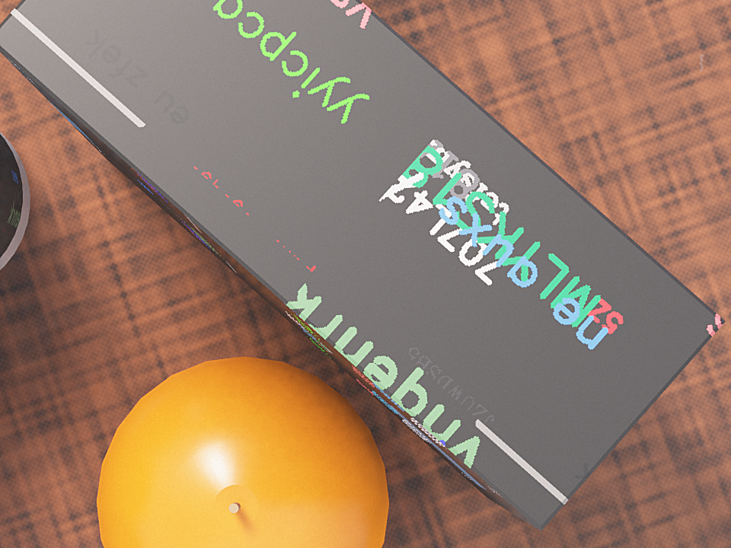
Distance from the point at (475, 116) to the box at (381, 222)? In centimeters, please. -> 2.9 cm.
What is the depth value of the box at (381, 222)? In centimeters, please. -> 46.6 cm.
Between the point at (28, 90) and the point at (236, 137), what's the distance? In centimeters, please. -> 23.1 cm.
Say whether the point at (369, 1) is located less than 100 cm from the camera that shot this. -> Yes.
Given the point at (193, 456) and the point at (236, 137), return the one farther from the camera. -> The point at (193, 456).
what is distance between the point at (369, 1) and the point at (691, 275)
In centimeters, please. -> 12.8 cm.
